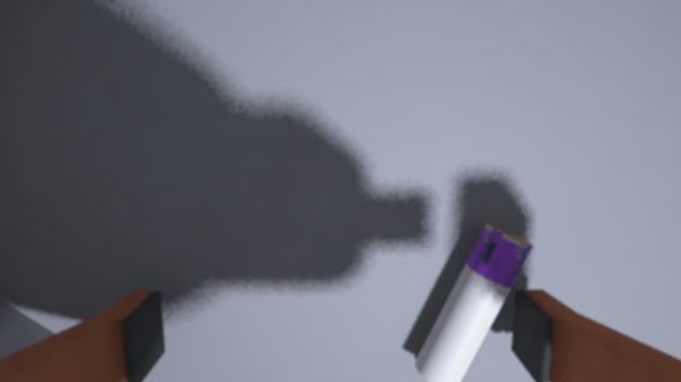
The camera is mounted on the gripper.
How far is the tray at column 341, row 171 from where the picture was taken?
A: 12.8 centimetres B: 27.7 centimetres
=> A
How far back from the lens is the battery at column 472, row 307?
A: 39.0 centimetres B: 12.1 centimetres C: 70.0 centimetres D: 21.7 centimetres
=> B
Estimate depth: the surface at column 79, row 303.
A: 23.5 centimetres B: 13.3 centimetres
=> B
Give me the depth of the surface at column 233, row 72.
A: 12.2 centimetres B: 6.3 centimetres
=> A
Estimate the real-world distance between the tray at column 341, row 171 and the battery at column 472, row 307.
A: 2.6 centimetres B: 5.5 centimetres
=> B
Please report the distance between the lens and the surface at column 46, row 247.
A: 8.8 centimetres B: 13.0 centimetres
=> B
